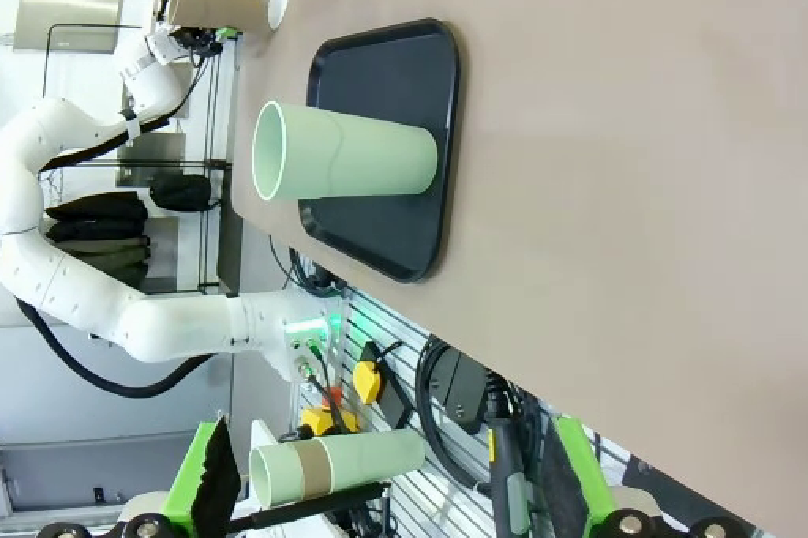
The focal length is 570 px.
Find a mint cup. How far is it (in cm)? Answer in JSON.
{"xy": [314, 153], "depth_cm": 45.8}
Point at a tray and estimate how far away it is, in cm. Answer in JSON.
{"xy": [395, 71], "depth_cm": 59.2}
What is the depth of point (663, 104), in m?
0.321
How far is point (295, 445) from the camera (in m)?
0.750
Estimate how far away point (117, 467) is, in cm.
457.3
